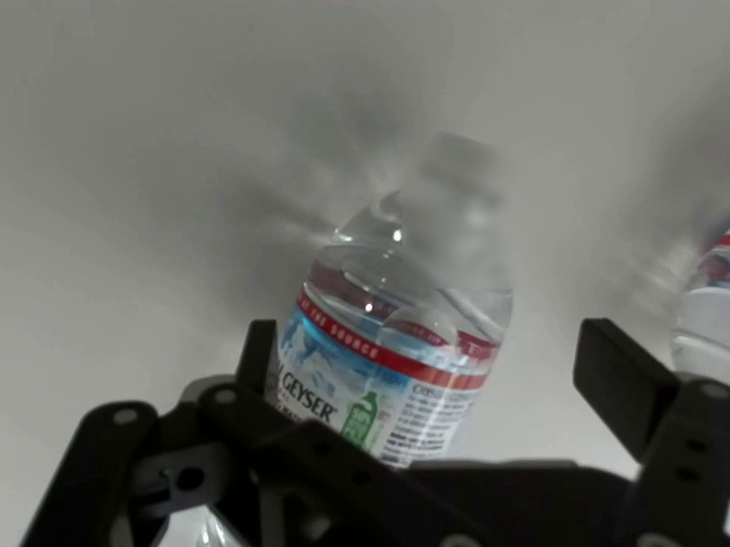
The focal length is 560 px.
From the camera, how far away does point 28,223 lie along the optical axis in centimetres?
19.4

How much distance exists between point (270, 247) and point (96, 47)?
9.0 centimetres

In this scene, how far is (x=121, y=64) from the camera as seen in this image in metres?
0.184

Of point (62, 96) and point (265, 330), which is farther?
point (62, 96)

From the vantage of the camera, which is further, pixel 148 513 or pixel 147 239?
pixel 147 239

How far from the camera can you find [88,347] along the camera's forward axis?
0.685 feet

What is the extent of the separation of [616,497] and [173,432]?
0.262ft

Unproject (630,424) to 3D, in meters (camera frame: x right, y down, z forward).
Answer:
(0.063, 0.036, 0.138)

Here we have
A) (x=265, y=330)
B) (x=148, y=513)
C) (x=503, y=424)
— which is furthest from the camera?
(x=503, y=424)

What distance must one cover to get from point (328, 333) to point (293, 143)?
0.076 metres

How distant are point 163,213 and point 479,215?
0.117 m

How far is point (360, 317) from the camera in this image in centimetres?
15.9

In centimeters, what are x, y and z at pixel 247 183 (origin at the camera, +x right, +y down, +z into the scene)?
(-4.3, -3.3, 20.0)

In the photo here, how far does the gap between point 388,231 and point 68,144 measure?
0.118 meters

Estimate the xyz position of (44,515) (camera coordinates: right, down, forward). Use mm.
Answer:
(-48, 36, 80)

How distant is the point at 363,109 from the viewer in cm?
19.8

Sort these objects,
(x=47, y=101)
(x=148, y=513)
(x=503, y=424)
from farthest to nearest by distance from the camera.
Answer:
(x=503, y=424) → (x=47, y=101) → (x=148, y=513)

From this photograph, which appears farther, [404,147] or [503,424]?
[503,424]

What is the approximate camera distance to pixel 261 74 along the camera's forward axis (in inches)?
7.52

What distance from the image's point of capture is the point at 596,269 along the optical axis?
8.83 inches

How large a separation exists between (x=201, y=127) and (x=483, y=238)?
11.1 cm

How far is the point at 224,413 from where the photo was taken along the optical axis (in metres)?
0.108

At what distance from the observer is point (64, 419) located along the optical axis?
0.707ft
